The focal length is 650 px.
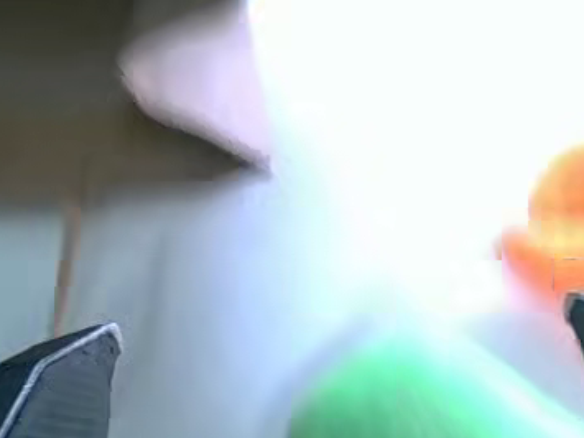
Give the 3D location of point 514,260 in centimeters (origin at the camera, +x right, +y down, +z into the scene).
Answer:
(7.6, 1.5, 22.4)

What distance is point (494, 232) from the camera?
240 millimetres

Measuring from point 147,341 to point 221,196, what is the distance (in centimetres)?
6.1

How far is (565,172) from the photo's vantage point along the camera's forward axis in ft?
0.788

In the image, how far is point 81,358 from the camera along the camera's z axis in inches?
3.49

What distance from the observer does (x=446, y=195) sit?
0.250 m

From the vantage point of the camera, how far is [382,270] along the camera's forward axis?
0.224 m

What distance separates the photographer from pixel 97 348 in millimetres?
97

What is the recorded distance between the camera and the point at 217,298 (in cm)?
20.5

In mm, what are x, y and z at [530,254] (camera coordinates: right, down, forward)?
(79, 12, 217)

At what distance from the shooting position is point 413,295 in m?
0.220

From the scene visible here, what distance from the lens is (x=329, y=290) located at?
21.5cm

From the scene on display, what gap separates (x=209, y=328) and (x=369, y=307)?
0.176 feet

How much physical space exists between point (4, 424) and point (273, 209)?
0.168m

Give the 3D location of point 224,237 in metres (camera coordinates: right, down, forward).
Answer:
(-0.023, 0.007, 0.219)
